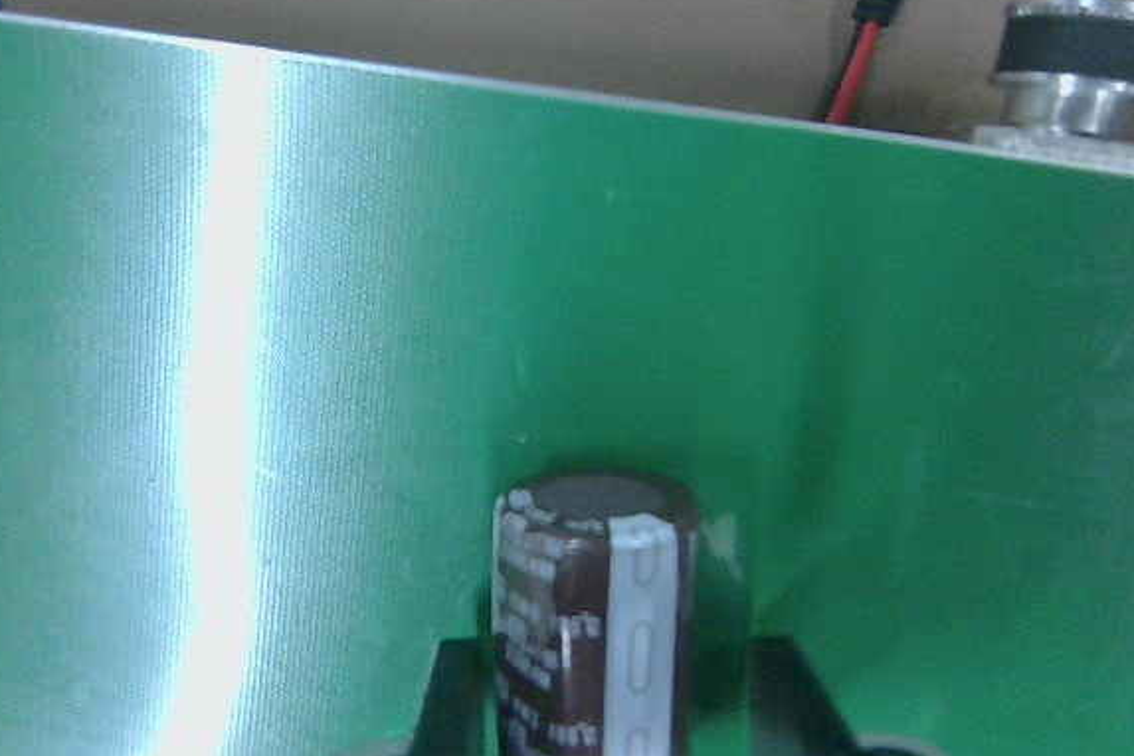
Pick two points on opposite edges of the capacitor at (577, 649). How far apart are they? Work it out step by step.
Real size ≈ 2.9 cm
Edges: (495, 649), (687, 649)
Size in the image = 687 - 495 = 192 px
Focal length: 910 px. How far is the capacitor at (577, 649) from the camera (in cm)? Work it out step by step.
Distance from the camera = focal length · real size / size in the image = 910 · 2.9 / 192 = 13.7 cm
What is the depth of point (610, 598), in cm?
12.9
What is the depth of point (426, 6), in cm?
20.8
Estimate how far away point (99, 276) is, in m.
0.153
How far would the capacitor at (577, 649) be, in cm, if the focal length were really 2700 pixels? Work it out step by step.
Distance from the camera = focal length · real size / size in the image = 2700 · 2.9 / 192 = 40.8 cm
